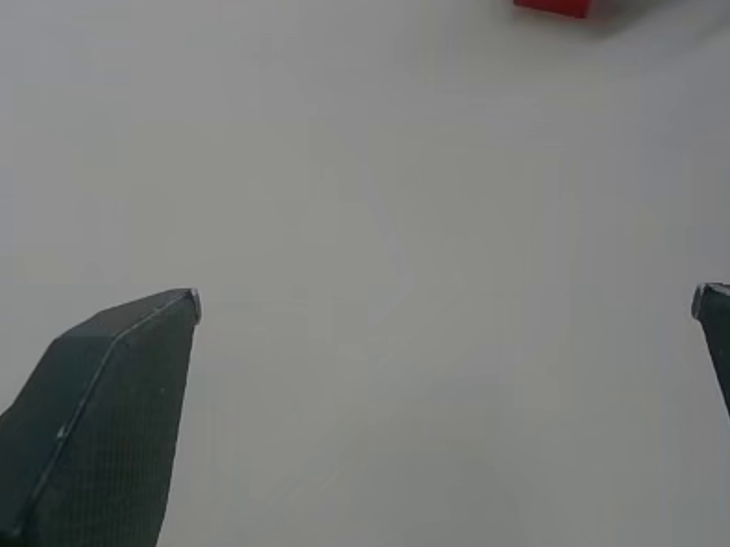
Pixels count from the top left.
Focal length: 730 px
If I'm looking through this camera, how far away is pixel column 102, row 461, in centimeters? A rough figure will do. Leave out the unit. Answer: 7
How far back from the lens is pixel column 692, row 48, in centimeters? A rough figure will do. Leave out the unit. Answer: 27
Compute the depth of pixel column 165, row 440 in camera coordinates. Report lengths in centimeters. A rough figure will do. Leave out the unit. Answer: 9
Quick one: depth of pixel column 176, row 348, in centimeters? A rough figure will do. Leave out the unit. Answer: 9
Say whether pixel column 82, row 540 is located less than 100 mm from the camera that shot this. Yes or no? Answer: yes
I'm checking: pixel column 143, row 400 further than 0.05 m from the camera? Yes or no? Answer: yes
